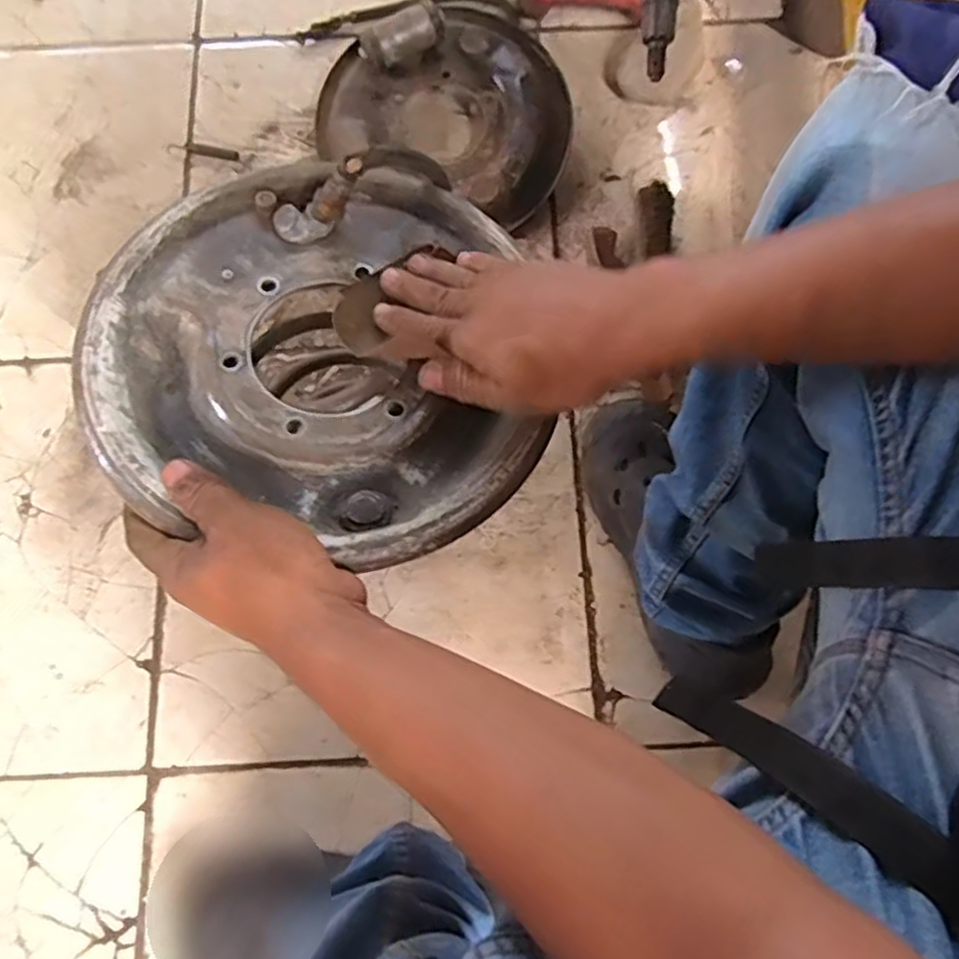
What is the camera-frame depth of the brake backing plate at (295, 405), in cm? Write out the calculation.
Edge pixels: (81, 420), (555, 420)
True span across the view ≈ 27.5 cm
Apparent span = 555 - 81 = 474 px
Focal length ≈ 730 px
Depth = focal length × true span / apparent span = 730 × 27.5 / 474 = 42.4 cm
